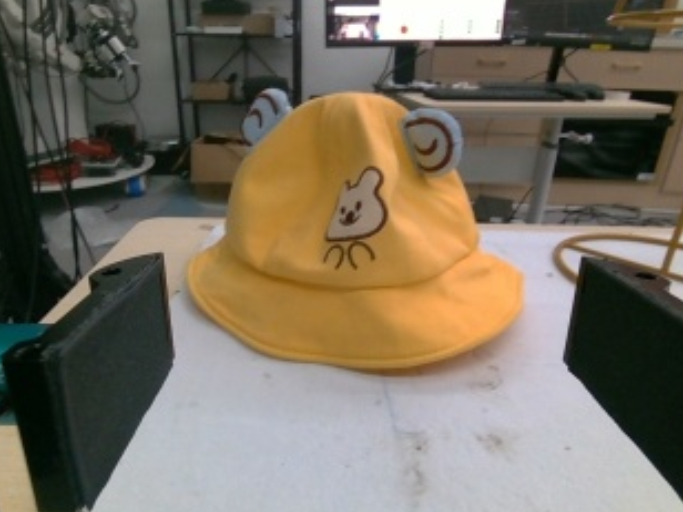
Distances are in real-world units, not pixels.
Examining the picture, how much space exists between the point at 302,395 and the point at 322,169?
0.430 feet

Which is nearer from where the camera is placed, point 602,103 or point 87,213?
point 602,103

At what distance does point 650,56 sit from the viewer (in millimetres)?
2394

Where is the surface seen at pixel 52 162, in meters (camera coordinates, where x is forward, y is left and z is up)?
(2.360, 1.463, 0.471)

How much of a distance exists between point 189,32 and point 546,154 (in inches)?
81.14

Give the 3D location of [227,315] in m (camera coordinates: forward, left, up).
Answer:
(0.296, 0.071, -0.037)

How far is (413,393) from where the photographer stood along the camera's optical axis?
24.6 cm

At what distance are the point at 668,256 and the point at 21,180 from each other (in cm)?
116.6

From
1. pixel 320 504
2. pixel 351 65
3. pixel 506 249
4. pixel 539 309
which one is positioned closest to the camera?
pixel 320 504

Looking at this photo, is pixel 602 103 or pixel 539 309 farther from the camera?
pixel 602 103

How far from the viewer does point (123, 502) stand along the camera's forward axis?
0.182m

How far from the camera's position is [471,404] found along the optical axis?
23.9 centimetres

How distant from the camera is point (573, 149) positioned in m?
2.645

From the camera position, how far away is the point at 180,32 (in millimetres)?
2710

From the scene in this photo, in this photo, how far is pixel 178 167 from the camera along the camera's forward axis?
291.5 centimetres

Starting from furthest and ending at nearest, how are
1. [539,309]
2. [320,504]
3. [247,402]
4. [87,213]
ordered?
[87,213] > [539,309] > [247,402] > [320,504]

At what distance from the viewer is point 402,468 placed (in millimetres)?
203

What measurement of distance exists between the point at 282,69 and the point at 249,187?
3.005m

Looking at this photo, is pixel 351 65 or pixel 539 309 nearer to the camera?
pixel 539 309

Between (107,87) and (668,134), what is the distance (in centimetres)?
323.2

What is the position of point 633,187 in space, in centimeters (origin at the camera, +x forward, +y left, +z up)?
(268.0, -158.6, 37.5)

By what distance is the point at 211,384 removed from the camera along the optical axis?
24.6 centimetres

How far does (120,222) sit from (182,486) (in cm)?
225.9
